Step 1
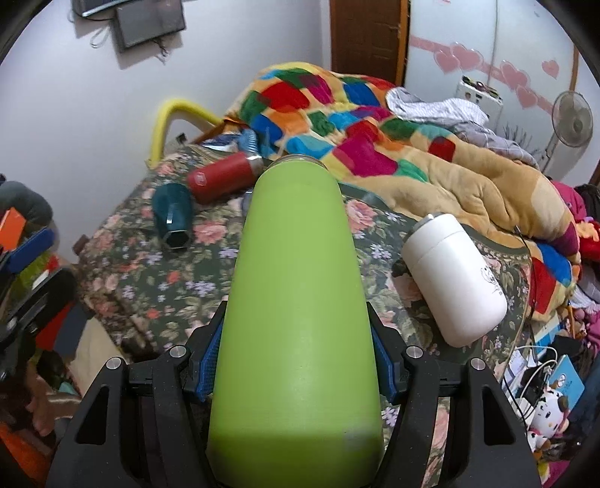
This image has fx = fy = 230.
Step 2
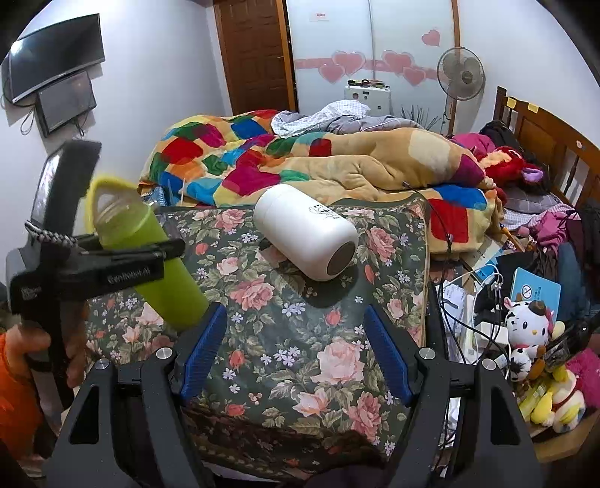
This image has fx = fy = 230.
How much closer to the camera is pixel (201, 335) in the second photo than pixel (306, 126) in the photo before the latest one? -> 55.6 centimetres
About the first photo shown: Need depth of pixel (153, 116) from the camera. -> About 98.9 centimetres
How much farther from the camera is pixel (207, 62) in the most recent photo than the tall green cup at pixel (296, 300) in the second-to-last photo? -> 184.9 centimetres
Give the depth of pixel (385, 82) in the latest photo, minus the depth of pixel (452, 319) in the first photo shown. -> 132.2 centimetres
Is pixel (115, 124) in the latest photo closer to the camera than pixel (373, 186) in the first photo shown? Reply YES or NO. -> NO
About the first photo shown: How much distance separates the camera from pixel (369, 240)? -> About 30.4 centimetres
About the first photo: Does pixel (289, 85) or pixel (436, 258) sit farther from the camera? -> Pixel (289, 85)
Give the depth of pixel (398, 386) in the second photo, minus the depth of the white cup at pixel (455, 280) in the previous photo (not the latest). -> -11.7 centimetres
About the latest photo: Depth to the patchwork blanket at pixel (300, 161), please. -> About 70.7 centimetres
